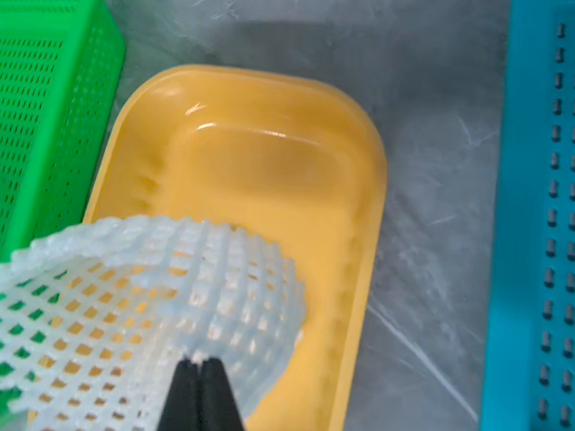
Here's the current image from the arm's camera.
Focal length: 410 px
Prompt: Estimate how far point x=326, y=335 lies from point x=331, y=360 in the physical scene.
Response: ~1.3 cm

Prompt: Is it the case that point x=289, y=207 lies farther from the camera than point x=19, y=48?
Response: no

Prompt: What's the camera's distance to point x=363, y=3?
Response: ~30.3 cm

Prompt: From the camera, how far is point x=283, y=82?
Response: ~22.9 cm

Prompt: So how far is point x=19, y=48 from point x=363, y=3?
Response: ~31.5 cm

